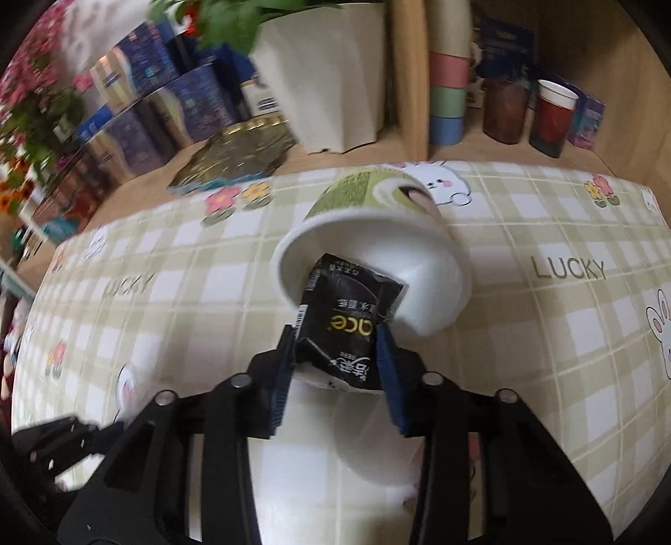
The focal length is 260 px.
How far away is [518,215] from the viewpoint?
0.18 meters

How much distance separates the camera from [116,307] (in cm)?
18.7

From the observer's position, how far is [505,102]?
0.823 ft

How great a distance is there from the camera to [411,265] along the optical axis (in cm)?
12.1

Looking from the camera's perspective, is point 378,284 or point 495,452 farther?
point 378,284

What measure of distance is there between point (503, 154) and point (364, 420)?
0.36m

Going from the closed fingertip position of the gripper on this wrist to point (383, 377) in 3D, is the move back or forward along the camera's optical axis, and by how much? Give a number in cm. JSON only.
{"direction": "back", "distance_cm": 3.5}

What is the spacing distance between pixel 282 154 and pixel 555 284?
1.160ft

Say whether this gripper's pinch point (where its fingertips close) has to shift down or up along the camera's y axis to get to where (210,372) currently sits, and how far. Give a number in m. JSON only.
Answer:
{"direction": "down", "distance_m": 0.030}

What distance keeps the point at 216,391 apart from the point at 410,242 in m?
0.10

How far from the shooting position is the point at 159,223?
0.818 feet

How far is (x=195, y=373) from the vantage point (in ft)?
0.47

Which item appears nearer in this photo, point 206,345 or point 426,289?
point 426,289

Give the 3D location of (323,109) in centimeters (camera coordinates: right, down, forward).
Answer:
(-1.4, -18.0, 25.2)

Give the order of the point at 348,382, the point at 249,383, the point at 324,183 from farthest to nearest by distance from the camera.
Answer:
1. the point at 324,183
2. the point at 348,382
3. the point at 249,383

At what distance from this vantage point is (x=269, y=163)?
324 mm

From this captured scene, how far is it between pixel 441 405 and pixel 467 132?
0.39 m

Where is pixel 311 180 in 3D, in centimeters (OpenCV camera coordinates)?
(-2.3, -8.5, 23.7)

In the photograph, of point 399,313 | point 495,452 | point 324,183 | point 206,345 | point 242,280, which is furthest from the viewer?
point 324,183

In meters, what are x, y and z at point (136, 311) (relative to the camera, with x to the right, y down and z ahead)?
(-0.181, 0.039, 0.180)

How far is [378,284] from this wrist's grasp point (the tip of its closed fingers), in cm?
3.5

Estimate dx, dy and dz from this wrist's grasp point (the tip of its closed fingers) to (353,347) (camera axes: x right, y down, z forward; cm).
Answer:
(0.7, -0.2, -1.8)

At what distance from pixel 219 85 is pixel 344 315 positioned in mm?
502

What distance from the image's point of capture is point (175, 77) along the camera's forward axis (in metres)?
0.32

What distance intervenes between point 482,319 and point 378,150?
0.810ft

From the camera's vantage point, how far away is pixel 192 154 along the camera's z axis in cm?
42.7
